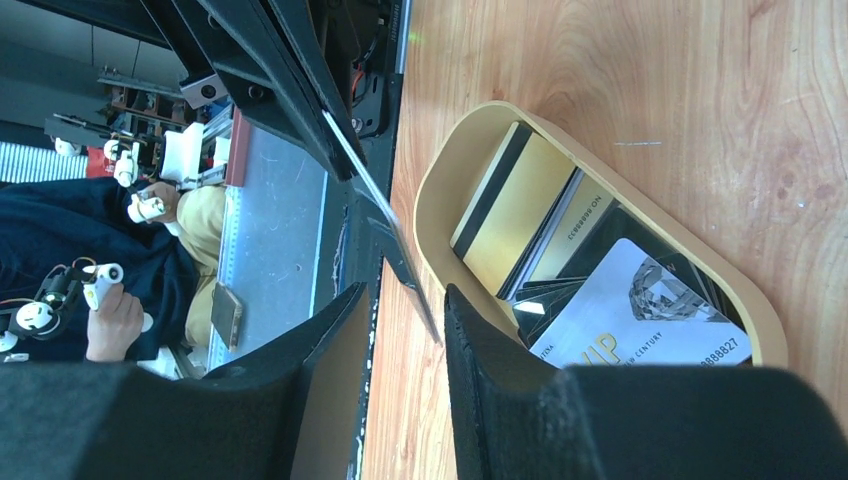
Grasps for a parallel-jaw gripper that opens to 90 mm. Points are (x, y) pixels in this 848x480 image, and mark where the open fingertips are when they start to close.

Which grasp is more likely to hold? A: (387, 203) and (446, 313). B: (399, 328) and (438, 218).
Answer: A

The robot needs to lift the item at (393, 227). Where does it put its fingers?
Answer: [[407, 220], [429, 336]]

